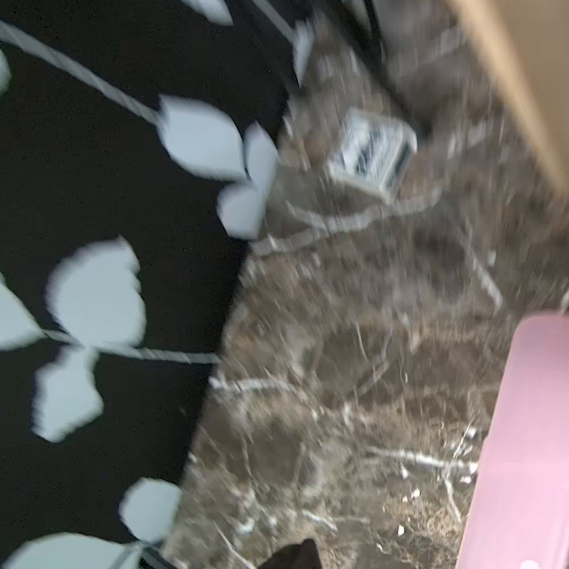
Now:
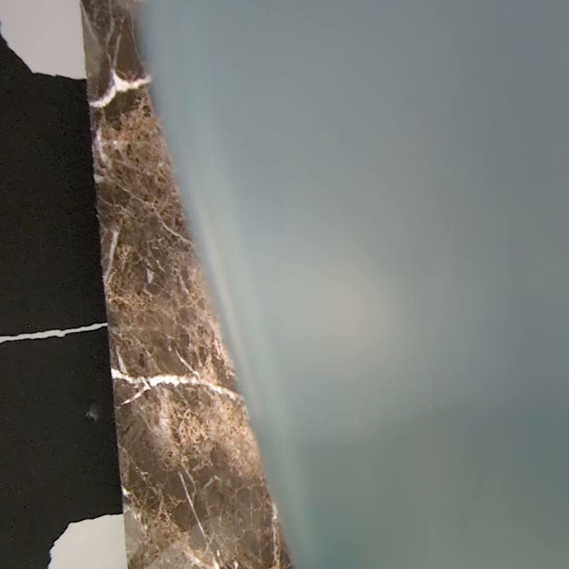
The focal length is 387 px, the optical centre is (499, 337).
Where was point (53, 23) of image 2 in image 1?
[244, 215]
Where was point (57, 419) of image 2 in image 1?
[169, 407]
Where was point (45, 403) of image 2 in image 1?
[168, 396]
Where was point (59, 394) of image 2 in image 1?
[177, 392]
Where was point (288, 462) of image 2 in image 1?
[319, 416]
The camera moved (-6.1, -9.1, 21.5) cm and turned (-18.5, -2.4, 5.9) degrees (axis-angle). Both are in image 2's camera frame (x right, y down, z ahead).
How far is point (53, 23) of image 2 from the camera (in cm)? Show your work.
Same point in image 1: (244, 215)
Lens distortion: small, but non-square pixels can throw off triangulation
Depth by eye ≈ 23.9 cm
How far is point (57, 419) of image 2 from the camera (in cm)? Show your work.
Same point in image 1: (169, 407)
Lens distortion: small, but non-square pixels can throw off triangulation
Depth by eye ≈ 27.4 cm
